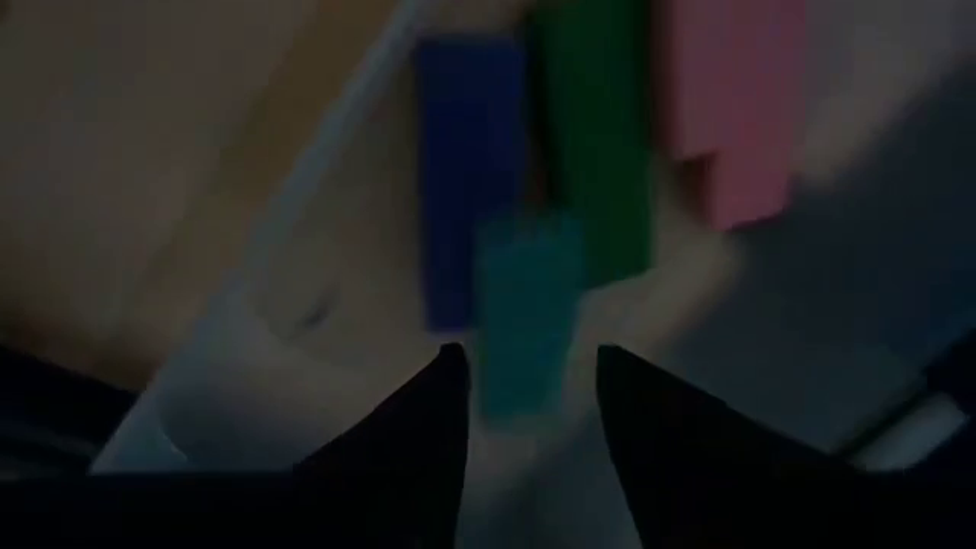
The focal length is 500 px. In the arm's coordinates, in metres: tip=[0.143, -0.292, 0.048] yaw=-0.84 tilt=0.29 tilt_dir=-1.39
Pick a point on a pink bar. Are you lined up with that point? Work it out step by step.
Pink bar: pixel (732, 107)
Where the gripper would land: (510, 315)
Offset right in the image ~ 0.055 m
Offset up in the image ~ 0.049 m
Image right, in the arm's axes = (cos(yaw), sin(yaw)) = (cos(-0.84), sin(-0.84)) = (0.667, -0.745)
Image up, in the arm's axes = (-sin(yaw), cos(yaw)) = (0.745, 0.667)
Move = offset right * image right + offset up * image up = 0.055 * (0.667, -0.745) + 0.049 * (0.745, 0.667) = (0.073, -0.008) m
Goal = tip + move = (0.143, -0.292) + (0.073, -0.008) = (0.216, -0.300) m
Length of the move = sqrt(0.073**2 + (-0.008)**2) = 0.073 m
Lined up (within 0.02 m)? 0.073 >= 0.02, so no
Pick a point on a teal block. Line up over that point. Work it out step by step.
Teal block: pixel (528, 313)
Where the gripper would land: (510, 315)
Offset right in the image ~ 0.005 m
Offset up in the image ~ 0.000 m
Image right, in the arm's axes = (cos(yaw), sin(yaw)) = (cos(-0.84), sin(-0.84)) = (0.667, -0.745)
Image up, in the arm's axes = (-sin(yaw), cos(yaw)) = (0.745, 0.667)
Move = offset right * image right + offset up * image up = 0.005 * (0.667, -0.745) + 0.000 * (0.745, 0.667) = (0.003, -0.004) m
Goal = tip + move = (0.143, -0.292) + (0.003, -0.004) = (0.146, -0.296) m
Length of the move = sqrt(0.003**2 + (-0.004)**2) = 0.005 m
Lined up before the move (within 0.02 m)? 0.005 < 0.02, so yes
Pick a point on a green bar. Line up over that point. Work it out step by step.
Green bar: pixel (595, 138)
Where the gripper would land: (510, 315)
Offset right in the image ~ 0.024 m
Offset up in the image ~ 0.042 m
Image right, in the arm's axes = (cos(yaw), sin(yaw)) = (cos(-0.84), sin(-0.84)) = (0.667, -0.745)
Image up, in the arm's axes = (-sin(yaw), cos(yaw)) = (0.745, 0.667)
Move = offset right * image right + offset up * image up = 0.024 * (0.667, -0.745) + 0.042 * (0.745, 0.667) = (0.047, 0.010) m
Goal = tip + move = (0.143, -0.292) + (0.047, 0.010) = (0.190, -0.282) m
Length of the move = sqrt(0.047**2 + 0.010**2) = 0.048 m
Lined up before the move (within 0.02 m)? 0.048 >= 0.02, so no
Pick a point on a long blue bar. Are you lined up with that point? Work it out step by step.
Long blue bar: pixel (465, 183)
Where the gripper would land: (510, 315)
Offset right in the image ~ -0.009 m
Offset up in the image ~ 0.031 m
Image right, in the arm's axes = (cos(yaw), sin(yaw)) = (cos(-0.84), sin(-0.84)) = (0.667, -0.745)
Image up, in the arm's axes = (-sin(yaw), cos(yaw)) = (0.745, 0.667)
Move = offset right * image right + offset up * image up = -0.009 * (0.667, -0.745) + 0.031 * (0.745, 0.667) = (0.017, 0.027) m
Goal = tip + move = (0.143, -0.292) + (0.017, 0.027) = (0.160, -0.265) m
Length of the move = sqrt(0.017**2 + 0.027**2) = 0.032 m
Lined up (within 0.02 m)? 0.032 >= 0.02, so no
